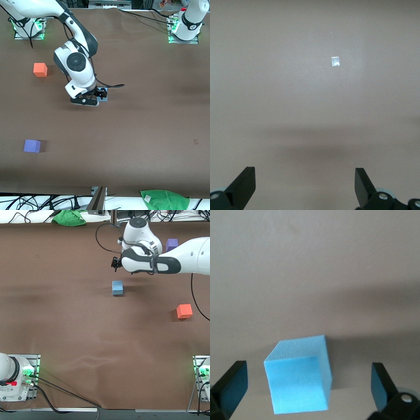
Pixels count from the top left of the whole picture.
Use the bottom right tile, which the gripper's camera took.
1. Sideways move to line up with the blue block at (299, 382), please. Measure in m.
Left 0.014 m.
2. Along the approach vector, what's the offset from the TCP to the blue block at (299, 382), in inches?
1.7 in.
